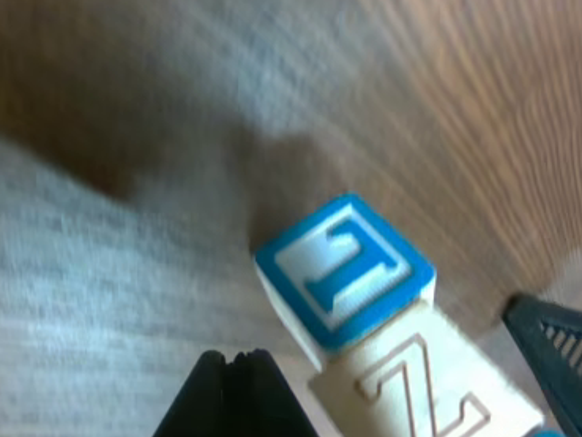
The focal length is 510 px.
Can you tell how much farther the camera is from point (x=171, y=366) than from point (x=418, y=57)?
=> about 2.4 centimeters
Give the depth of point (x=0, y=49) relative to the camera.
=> about 6.1 centimeters
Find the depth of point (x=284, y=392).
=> about 7.7 centimeters
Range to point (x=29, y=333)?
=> about 9.6 centimeters
